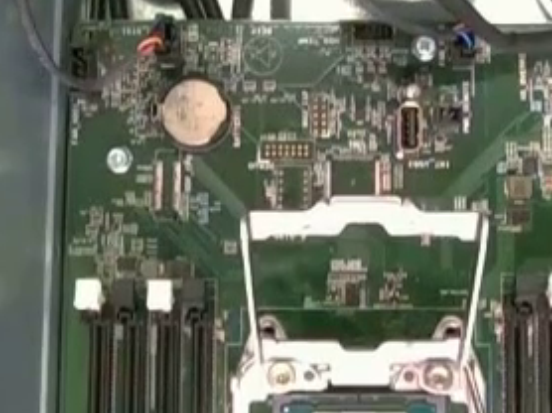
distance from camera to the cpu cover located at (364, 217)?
Around 24.0 cm.
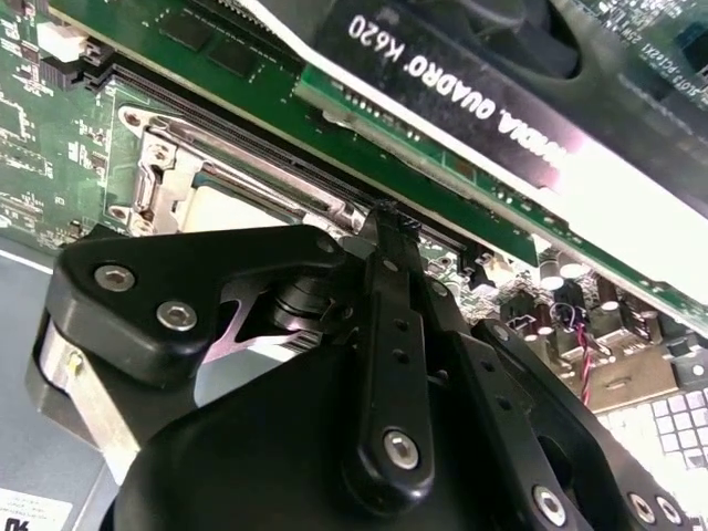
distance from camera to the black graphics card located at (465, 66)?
Around 4.8 cm.
